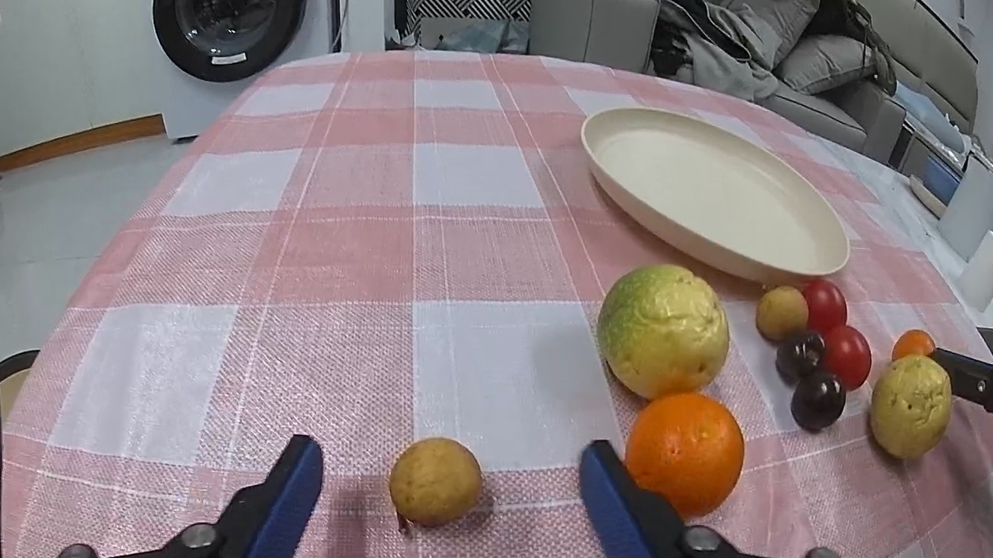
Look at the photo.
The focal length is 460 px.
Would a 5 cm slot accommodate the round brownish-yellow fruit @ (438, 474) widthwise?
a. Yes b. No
a

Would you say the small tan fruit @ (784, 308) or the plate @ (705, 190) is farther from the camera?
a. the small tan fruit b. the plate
b

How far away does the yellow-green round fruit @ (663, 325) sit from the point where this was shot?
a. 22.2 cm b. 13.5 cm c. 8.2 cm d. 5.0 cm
b

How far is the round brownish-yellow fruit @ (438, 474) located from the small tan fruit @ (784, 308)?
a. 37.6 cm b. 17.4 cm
b

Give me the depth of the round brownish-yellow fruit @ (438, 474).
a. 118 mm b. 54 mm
a

